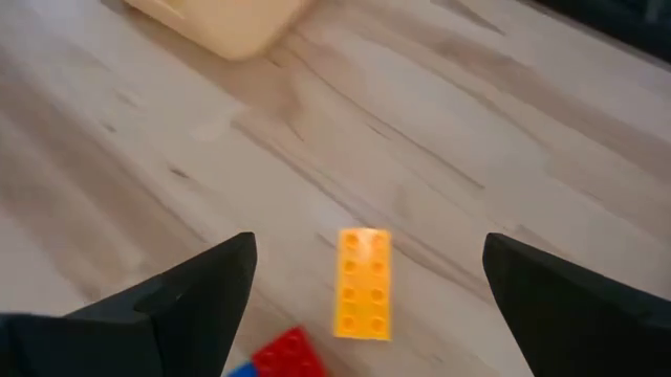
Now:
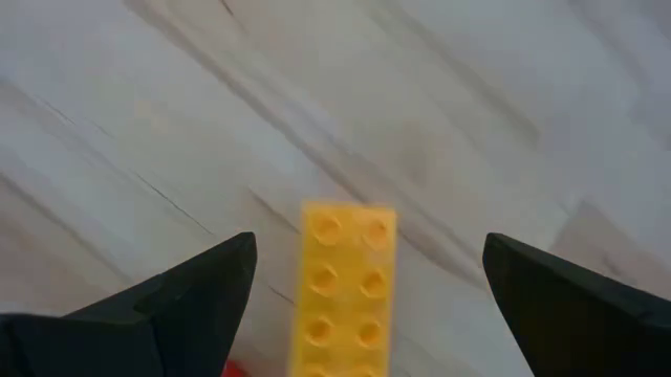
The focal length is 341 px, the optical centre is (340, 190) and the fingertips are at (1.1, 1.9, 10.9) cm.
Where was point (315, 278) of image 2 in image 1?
[346, 272]
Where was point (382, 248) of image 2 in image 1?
[381, 249]
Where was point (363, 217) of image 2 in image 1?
[370, 233]
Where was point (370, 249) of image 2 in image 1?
[375, 250]
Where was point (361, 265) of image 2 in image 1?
[370, 261]
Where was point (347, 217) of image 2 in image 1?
[361, 233]
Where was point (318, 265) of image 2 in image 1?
[347, 264]
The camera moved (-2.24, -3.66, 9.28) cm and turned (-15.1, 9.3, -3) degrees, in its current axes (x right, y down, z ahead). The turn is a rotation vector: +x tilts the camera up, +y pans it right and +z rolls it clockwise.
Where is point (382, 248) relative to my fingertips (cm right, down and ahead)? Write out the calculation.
Match in image 1: (381, 249)
Lens distortion: small
Without the rotation = (381, 249) rotated by (15.1, -9.3, 3) degrees = (324, 159)
Shift in y = 159 − 248 = -89 px
Pixels from centre = 159 − 190 = -31 px
Depth = (focal length × move down − pixels from centre × move ahead) / shift = (341 × (-3.66) − (-31) × 9.28) / (-89) = (-1248.06 − (-287.68)) / (-89) = -960.38 / (-89) = 10.8 cm
Right of the camera = (x − centre x) × depth / focal length = (382 − 340) × 10.8 / 341 = 1.3 cm
Down from the camera = (y − centre y) × depth / focal length = (248 − 190) × 10.8 / 341 = 1.8 cm
From the fingertips = (right, down, depth) − fingertips = (1.3, 1.8, 10.8) − (1.1, 1.9, 10.9) = (0.2, -0.1, -0.1) cm
Is that point where the fingertips would close? yes
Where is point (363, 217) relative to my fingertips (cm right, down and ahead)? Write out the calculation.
Match in image 1: (370, 233)
Lens distortion: small
Without the rotation = (370, 233) rotated by (15.1, -9.3, 3) degrees = (314, 142)
Shift in y = 142 − 217 = -75 px
Pixels from centre = 142 − 190 = -48 px
Depth = (focal length × move down − pixels from centre × move ahead) / shift = (341 × (-3.66) − (-48) × 9.28) / (-75) = (-1248.06 − (-445.44)) / (-75) = -802.62 / (-75) = 10.7 cm
Right of the camera = (x − centre x) × depth / focal length = (363 − 340) × 10.7 / 341 = 0.7 cm
Down from the camera = (y − centre y) × depth / focal length = (217 − 190) × 10.7 / 341 = 0.8 cm
From the fingertips = (right, down, depth) − fingertips = (0.7, 0.8, 10.7) − (1.1, 1.9, 10.9) = (-0.4, -1.1, -0.2) cm
Is that point where the fingertips would close? maybe
